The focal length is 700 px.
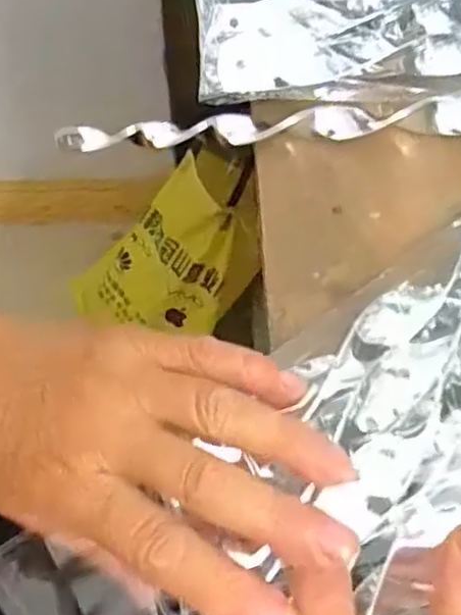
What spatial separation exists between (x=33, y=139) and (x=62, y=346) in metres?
0.72

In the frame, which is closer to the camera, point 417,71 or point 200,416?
point 200,416

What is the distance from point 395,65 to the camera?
0.33m

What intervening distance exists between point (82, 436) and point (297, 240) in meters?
0.13

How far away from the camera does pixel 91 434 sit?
0.767ft

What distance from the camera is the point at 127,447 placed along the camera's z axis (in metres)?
0.23

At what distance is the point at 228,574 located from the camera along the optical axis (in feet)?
0.71

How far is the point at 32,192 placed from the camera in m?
1.05

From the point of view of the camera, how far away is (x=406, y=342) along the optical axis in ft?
0.89

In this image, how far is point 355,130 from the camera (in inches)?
12.85

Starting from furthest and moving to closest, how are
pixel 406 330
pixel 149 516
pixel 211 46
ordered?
pixel 211 46 → pixel 406 330 → pixel 149 516

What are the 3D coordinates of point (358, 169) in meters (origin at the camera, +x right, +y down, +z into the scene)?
(0.061, -0.065, 0.329)

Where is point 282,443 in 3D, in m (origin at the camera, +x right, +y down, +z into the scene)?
(0.017, 0.043, 0.230)

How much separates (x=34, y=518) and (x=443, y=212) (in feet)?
0.71

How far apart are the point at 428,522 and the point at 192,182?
1.998 feet

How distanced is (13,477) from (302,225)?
16.1 centimetres

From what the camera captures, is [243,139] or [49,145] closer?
[243,139]

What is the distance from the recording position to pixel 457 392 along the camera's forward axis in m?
0.26

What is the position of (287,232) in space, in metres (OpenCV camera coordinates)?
(0.025, -0.034, 0.313)

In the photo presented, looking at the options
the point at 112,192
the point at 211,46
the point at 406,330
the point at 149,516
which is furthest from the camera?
the point at 112,192

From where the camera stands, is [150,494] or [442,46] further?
[442,46]

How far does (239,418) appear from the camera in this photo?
0.764ft

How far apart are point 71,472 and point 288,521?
7.1 cm
